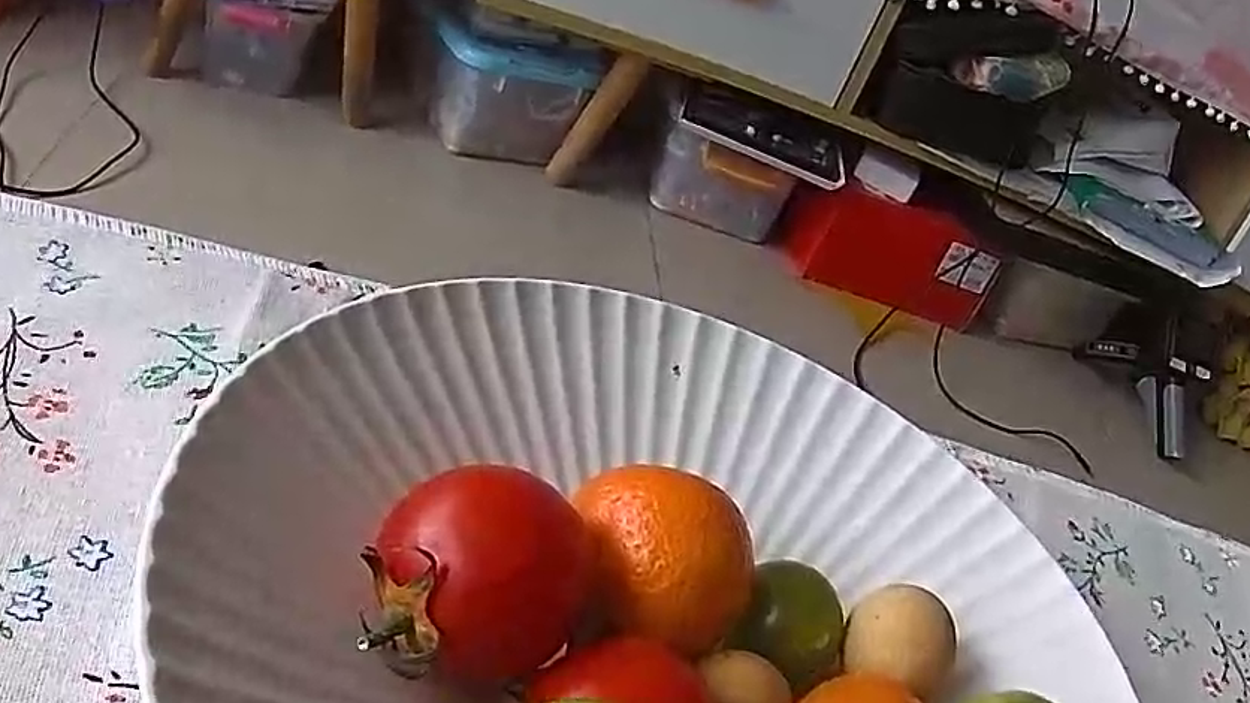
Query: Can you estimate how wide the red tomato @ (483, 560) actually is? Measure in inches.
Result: It measures about 1.5 in.
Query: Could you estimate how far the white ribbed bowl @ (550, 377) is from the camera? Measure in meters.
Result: The camera is 0.249 m from the white ribbed bowl @ (550, 377).
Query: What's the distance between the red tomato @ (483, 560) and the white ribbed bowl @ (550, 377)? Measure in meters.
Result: I get 0.077 m.
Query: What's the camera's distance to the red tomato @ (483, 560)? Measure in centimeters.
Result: I'd say 18.3 cm.
